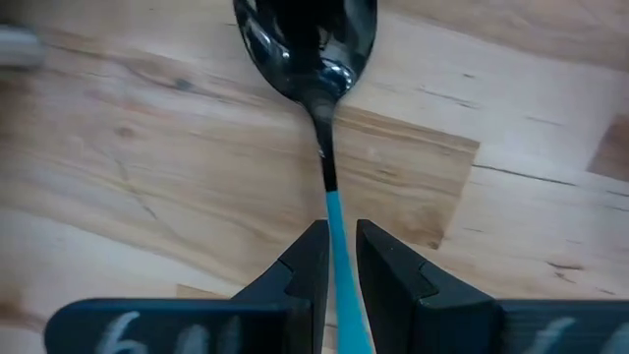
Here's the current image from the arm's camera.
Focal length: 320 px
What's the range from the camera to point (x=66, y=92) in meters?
0.113
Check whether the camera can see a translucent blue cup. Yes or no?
no
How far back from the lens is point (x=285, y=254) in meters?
0.078
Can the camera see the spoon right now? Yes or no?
yes
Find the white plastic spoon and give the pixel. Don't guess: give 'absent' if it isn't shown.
absent
